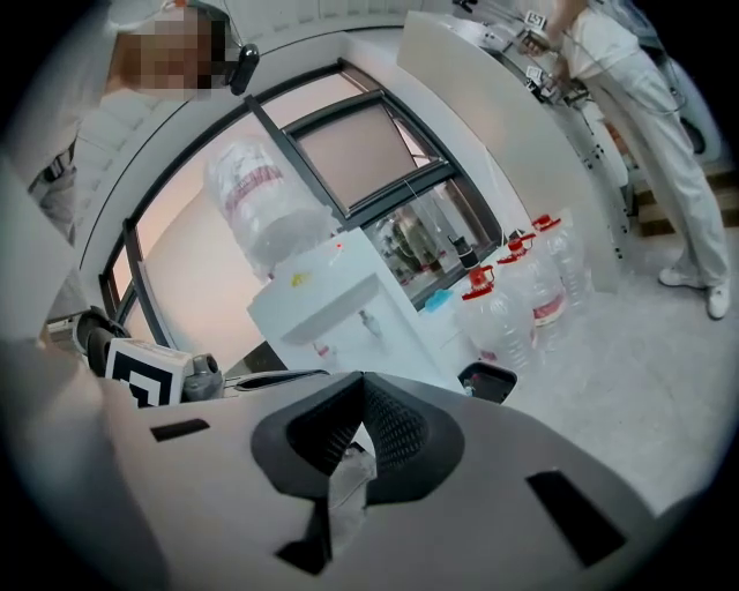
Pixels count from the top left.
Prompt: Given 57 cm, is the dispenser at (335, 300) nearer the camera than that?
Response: yes

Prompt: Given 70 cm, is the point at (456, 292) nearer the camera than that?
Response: no

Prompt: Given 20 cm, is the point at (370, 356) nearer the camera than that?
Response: no

